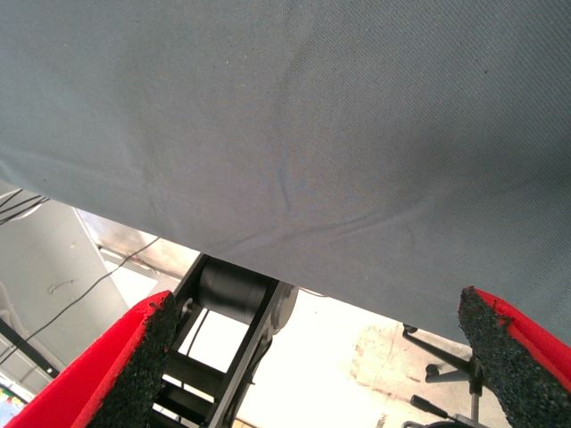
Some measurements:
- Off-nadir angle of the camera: 46 deg
